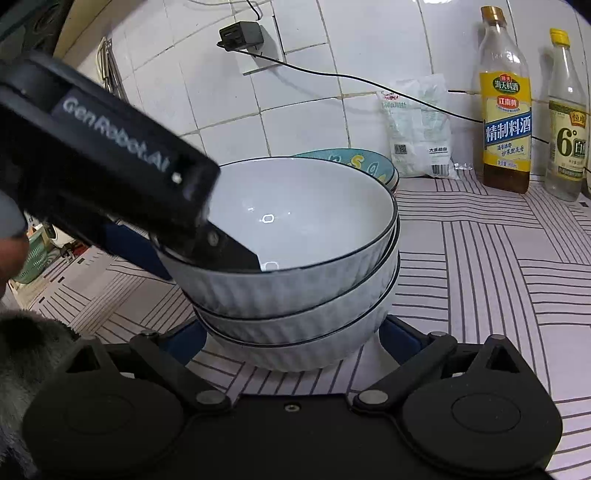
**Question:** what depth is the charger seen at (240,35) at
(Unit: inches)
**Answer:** 11.9 in.

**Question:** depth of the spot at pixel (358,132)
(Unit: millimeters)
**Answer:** 410 mm.

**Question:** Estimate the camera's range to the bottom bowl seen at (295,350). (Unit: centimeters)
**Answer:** 10.9 cm.

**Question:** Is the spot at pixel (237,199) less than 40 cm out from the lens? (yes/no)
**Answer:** Yes.

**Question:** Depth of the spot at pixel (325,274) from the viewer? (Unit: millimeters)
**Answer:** 83 mm.

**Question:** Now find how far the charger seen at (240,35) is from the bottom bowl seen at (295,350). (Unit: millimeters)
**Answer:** 416 mm.

